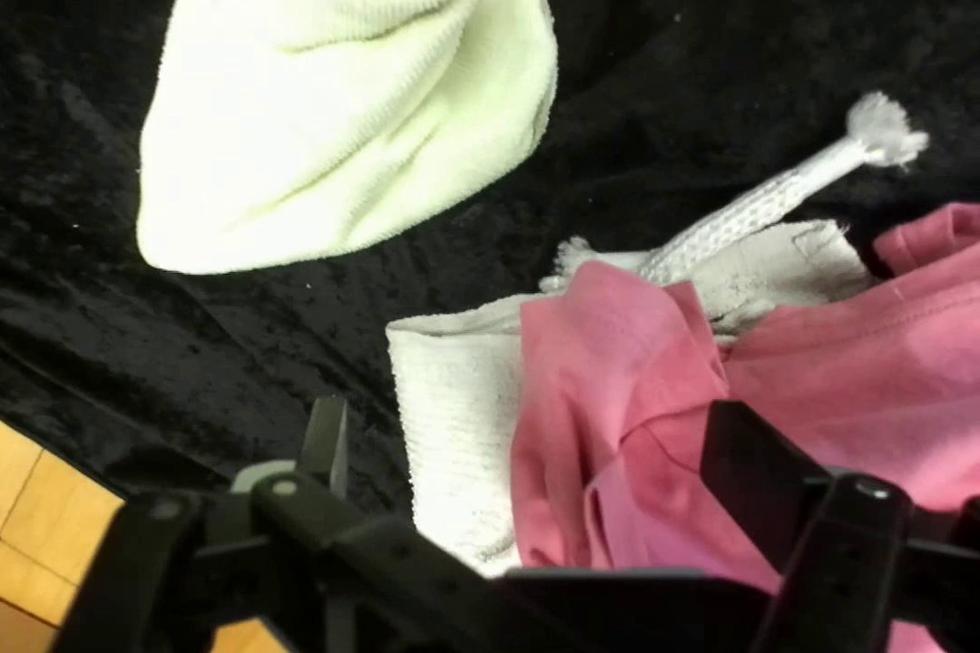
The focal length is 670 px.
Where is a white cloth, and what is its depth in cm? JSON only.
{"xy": [345, 110], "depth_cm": 22.9}
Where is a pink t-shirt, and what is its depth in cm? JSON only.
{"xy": [853, 370], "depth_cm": 20.1}
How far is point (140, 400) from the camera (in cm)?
32.0
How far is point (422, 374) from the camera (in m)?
0.278
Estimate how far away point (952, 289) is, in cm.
19.3
